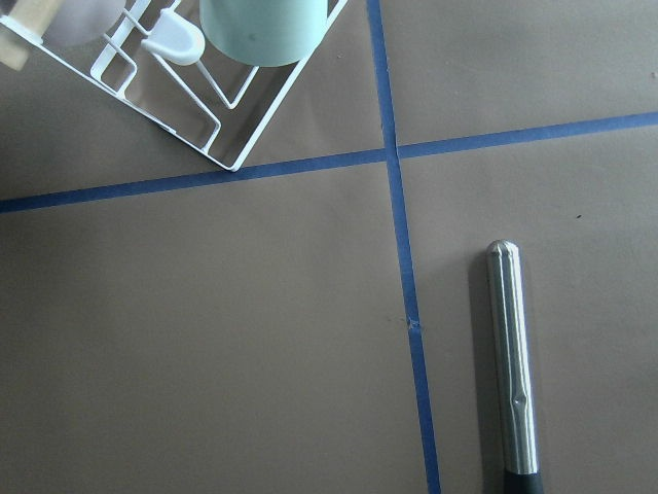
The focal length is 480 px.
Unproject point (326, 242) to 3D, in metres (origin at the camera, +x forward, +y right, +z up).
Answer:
(0.371, -0.002, 0.006)

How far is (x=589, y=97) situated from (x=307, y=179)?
224mm

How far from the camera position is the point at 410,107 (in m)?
0.367

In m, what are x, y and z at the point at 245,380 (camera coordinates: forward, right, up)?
(0.376, -0.066, -0.102)

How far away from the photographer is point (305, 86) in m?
0.368

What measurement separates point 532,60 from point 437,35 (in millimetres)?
75

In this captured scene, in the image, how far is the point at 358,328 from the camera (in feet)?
1.224

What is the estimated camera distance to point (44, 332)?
0.377m

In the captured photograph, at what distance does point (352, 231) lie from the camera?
0.371 meters

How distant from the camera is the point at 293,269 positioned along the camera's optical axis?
37.3cm

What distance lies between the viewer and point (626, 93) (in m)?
0.363

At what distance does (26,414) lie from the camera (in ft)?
1.246

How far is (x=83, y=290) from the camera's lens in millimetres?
376

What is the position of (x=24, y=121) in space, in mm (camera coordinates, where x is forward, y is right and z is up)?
(373, -239, 100)

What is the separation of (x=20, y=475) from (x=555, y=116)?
508 millimetres

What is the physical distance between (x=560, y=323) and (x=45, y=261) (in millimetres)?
405

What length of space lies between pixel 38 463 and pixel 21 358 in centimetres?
8.6

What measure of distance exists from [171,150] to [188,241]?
2.81 inches
